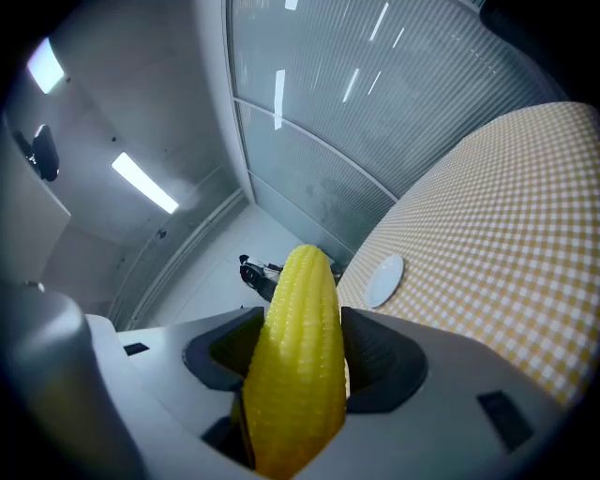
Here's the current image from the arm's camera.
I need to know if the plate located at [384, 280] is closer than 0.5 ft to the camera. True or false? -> False
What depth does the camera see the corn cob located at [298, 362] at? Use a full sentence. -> The corn cob located at [298, 362] sits 0.2 ft from the camera.
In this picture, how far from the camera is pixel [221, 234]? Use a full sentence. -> Pixel [221, 234] lies at roughly 9.3 ft from the camera.
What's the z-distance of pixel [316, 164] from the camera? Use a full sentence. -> From the lens, pixel [316, 164] is about 3.7 ft away.
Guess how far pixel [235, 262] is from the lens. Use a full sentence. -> The range from the camera to pixel [235, 262] is 9.0 ft.
